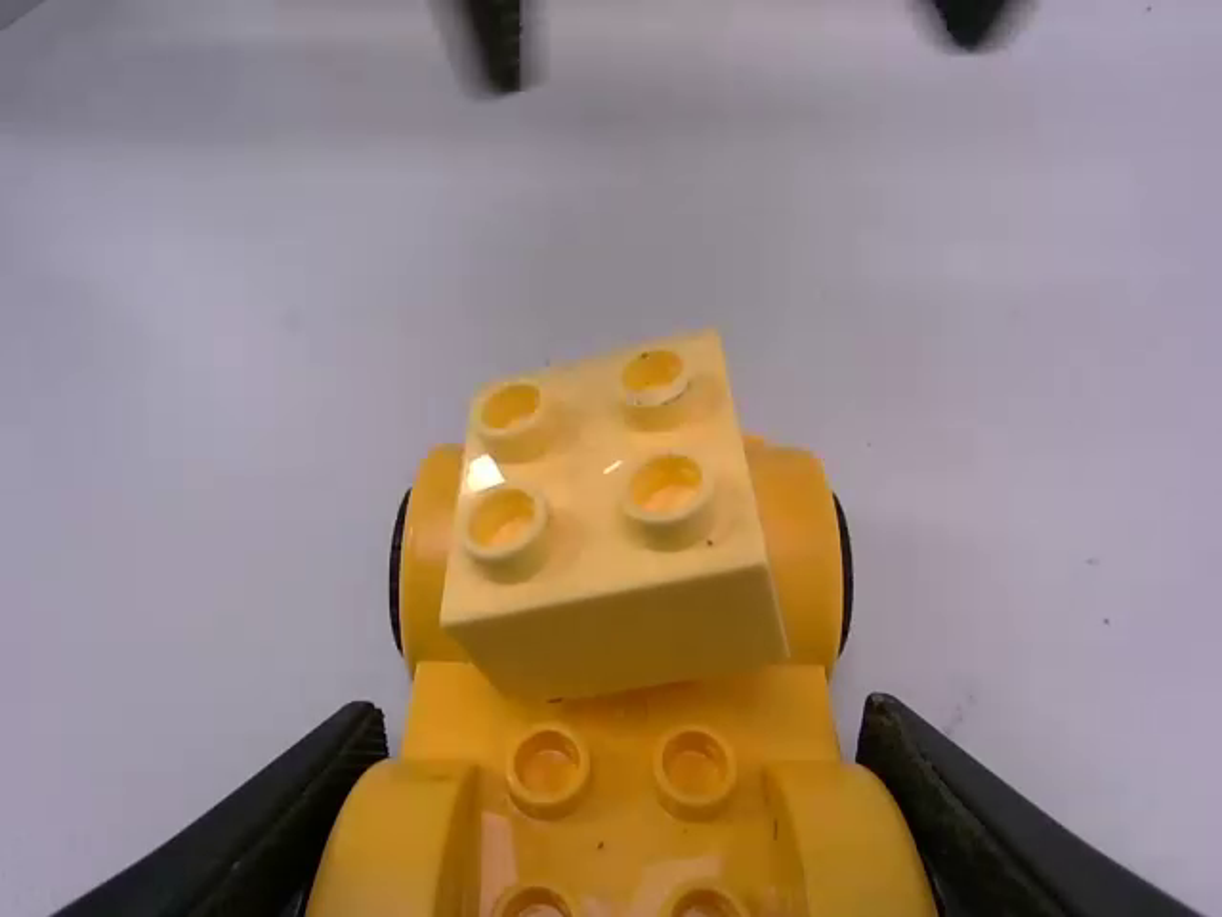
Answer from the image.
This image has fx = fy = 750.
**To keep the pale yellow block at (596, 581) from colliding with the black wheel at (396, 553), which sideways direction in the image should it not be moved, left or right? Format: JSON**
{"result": "left"}

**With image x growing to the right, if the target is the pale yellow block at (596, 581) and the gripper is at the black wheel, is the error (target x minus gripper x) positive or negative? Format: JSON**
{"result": "positive"}

